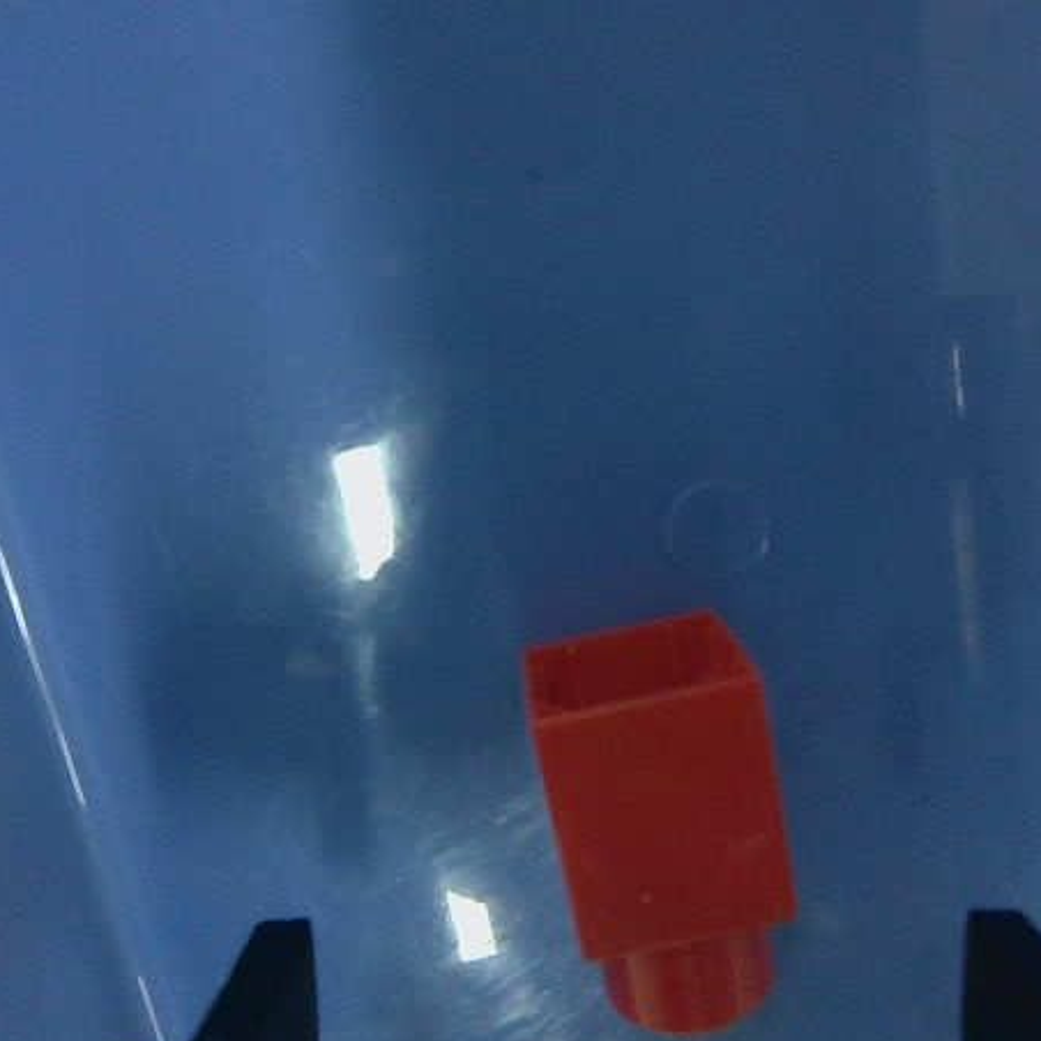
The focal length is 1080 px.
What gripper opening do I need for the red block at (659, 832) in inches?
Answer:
1.2 inches.
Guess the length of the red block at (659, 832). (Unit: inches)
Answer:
2.4 inches.
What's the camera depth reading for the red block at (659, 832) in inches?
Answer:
5.9 inches.
